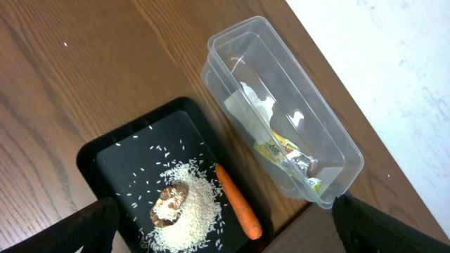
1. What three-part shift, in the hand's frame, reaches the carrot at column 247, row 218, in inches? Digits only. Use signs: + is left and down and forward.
-1.4, +8.8, +7.6
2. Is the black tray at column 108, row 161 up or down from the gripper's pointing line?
down
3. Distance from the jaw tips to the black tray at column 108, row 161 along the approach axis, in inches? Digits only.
8.3
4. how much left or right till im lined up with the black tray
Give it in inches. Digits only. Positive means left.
+6.9
